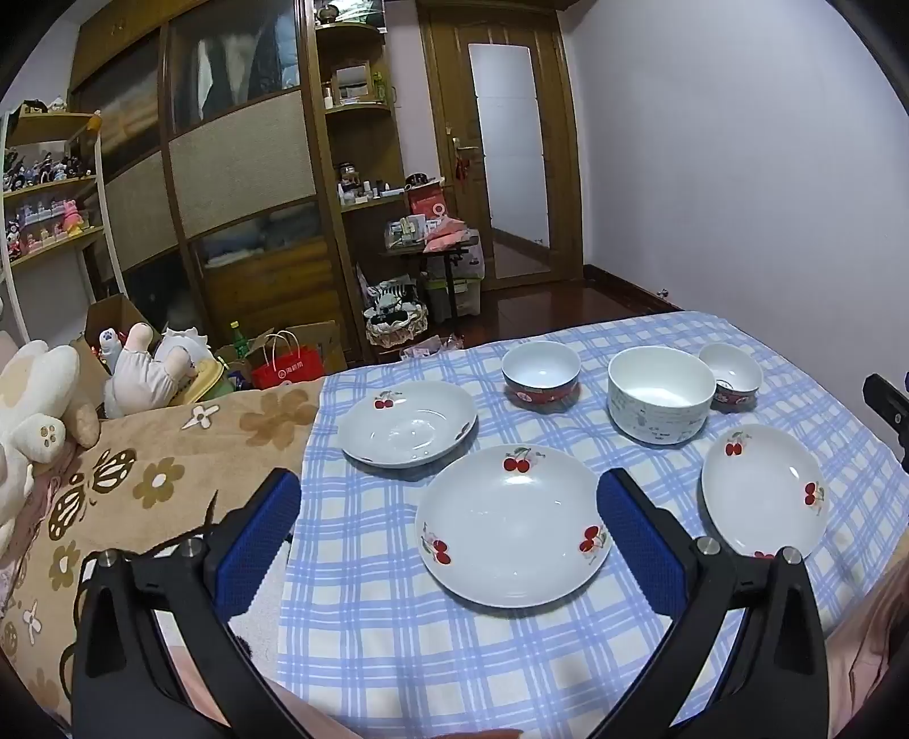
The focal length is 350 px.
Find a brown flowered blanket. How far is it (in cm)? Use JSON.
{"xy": [156, 468], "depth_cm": 42.7}
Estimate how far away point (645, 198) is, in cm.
149.2
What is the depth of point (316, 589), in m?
0.27
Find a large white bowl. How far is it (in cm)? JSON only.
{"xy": [661, 388], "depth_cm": 43.6}
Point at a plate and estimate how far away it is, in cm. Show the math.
Location: (408, 424)
Endpoints: (341, 447), (473, 403)
Size in pixels = sqrt((473 - 341)^2 + (447 - 403)^2) = 139 px
Actual size: about 18.2 cm
Depth = focal length * actual size / size in pixels = 350 * 18.2 / 139 = 45.8 cm
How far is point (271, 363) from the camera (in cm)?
103.4
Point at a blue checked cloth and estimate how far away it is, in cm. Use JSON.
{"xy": [376, 645], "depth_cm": 22.1}
